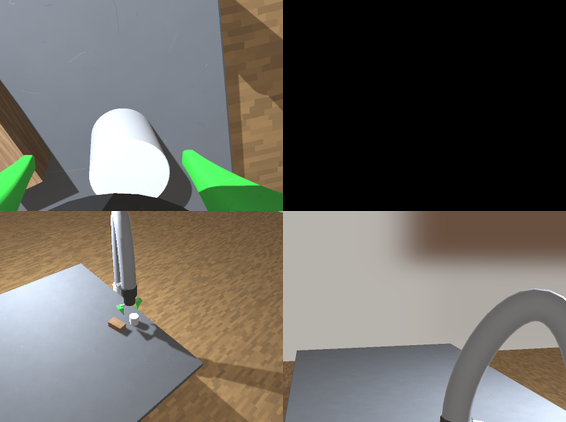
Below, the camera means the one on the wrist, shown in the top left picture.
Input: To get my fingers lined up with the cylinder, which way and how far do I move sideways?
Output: About 1.0 cm right, I think.
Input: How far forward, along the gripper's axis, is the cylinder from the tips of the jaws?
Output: Roughly 1.5 cm.
